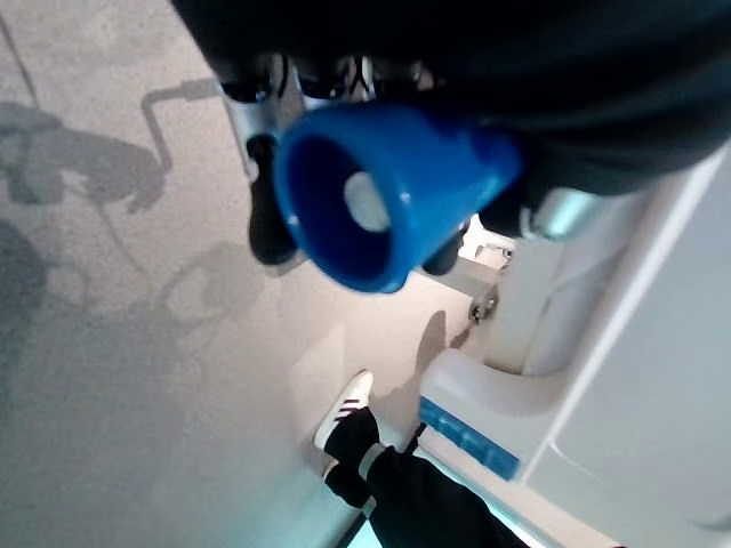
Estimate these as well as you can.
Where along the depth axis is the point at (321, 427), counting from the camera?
approximately 98.8 centimeters

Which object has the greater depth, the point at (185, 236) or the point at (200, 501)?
the point at (200, 501)

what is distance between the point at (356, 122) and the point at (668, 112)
approximately 4.9 centimeters

